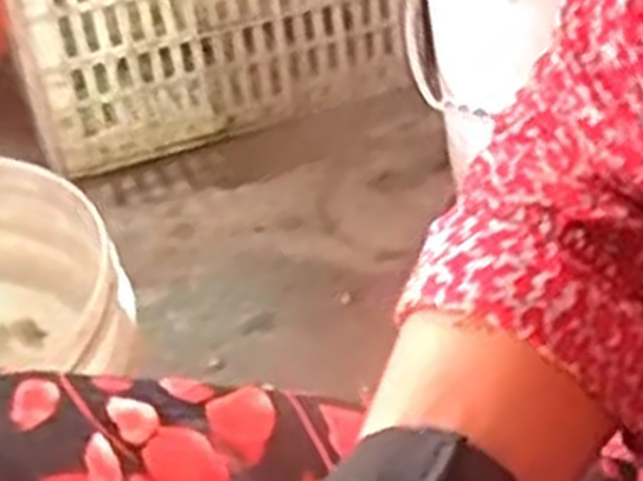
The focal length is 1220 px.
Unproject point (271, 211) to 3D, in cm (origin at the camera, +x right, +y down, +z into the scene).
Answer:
(-5.8, -3.6, 146.2)

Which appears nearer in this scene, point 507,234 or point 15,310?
point 507,234

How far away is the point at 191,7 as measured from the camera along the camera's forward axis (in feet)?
4.884

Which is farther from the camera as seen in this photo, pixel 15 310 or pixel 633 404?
pixel 15 310

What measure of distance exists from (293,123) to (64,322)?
2.656 ft

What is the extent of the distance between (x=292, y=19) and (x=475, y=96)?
1.243 ft

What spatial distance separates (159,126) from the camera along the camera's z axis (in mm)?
1589

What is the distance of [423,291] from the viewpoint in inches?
13.77

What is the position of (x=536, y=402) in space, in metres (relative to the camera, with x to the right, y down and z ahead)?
(0.058, 0.043, 0.329)

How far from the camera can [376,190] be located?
4.801ft

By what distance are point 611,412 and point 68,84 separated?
1.243 meters

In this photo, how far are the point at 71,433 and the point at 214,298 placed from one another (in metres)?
0.847

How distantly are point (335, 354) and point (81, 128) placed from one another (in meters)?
0.524

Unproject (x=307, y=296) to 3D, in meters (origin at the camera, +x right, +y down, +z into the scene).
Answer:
(-0.014, 0.056, 1.251)

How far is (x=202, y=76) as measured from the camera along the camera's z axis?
158.0 cm

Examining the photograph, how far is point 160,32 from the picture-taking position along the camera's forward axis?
1505 mm

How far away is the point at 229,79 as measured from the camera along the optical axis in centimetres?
159.7

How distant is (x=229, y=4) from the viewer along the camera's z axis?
58.03 inches

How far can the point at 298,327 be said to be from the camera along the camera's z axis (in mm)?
1223

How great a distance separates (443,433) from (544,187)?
0.084 meters
